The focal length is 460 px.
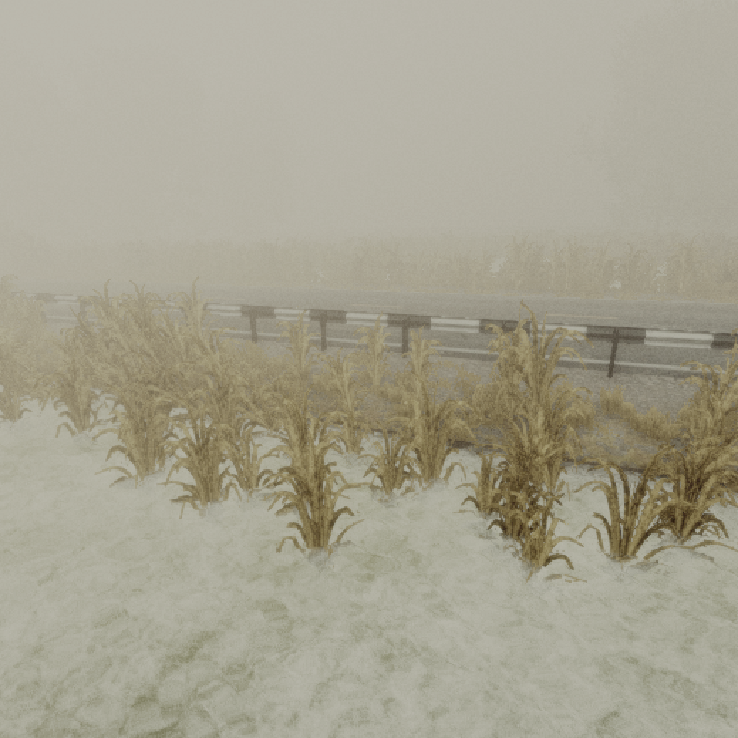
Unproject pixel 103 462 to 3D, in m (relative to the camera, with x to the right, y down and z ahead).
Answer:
(-4.55, 1.60, 7.61)

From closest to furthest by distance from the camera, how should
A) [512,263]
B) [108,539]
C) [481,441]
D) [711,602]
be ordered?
[711,602]
[108,539]
[481,441]
[512,263]

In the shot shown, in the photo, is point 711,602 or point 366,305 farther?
point 366,305

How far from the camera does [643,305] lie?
14.1 m

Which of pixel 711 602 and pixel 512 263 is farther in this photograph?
pixel 512 263

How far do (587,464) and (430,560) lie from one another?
2640 millimetres

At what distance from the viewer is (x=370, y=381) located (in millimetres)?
8851

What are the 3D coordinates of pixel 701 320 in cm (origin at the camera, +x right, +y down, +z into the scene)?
(837, -123, 1180)

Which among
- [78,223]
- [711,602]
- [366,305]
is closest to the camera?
[711,602]

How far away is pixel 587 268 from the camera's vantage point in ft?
61.4

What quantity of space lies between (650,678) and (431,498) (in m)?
2.82

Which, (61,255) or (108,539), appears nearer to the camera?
(108,539)

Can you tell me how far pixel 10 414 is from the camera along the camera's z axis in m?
7.97

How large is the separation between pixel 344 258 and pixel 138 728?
22.5 m

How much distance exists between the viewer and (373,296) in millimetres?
16339

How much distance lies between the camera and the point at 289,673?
4.09 metres

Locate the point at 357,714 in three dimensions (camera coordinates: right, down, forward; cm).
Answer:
(-10, 285, 376)

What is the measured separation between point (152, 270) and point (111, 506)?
22.4 meters

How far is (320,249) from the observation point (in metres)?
27.9

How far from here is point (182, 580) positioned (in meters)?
5.12
